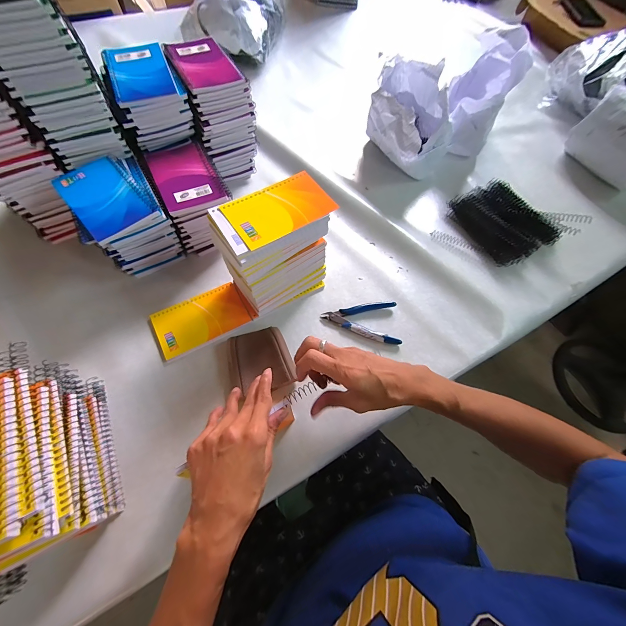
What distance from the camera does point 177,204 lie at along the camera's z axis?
0.395 m

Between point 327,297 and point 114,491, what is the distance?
0.367 metres

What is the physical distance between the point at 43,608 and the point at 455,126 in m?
0.941

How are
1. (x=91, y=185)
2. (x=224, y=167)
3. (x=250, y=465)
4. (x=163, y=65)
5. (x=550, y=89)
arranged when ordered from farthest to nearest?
(x=550, y=89), (x=224, y=167), (x=163, y=65), (x=91, y=185), (x=250, y=465)

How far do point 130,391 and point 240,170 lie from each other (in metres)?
0.442

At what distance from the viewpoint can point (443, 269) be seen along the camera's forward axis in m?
0.499

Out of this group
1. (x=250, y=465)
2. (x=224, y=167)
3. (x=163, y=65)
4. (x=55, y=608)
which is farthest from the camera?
(x=224, y=167)

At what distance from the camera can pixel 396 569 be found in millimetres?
297

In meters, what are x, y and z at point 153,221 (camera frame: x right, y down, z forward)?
(-0.214, -0.122, 0.381)

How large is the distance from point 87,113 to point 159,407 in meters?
0.403

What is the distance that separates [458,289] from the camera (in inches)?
19.19

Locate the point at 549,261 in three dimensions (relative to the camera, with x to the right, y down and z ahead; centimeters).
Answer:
(44.2, -9.7, 53.3)

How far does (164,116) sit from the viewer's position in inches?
16.55

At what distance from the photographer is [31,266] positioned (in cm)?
46.3

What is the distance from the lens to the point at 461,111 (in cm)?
57.0

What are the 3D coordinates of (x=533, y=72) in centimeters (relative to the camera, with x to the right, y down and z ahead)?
(63.4, -69.2, 82.0)

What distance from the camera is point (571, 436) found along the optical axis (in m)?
0.309

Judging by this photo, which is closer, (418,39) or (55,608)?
(55,608)

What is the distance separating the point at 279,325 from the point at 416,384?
0.222m

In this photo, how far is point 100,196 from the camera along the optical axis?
378 mm

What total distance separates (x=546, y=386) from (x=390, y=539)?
136.6 cm

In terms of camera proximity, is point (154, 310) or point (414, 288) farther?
point (414, 288)

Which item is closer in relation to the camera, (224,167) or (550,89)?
(224,167)
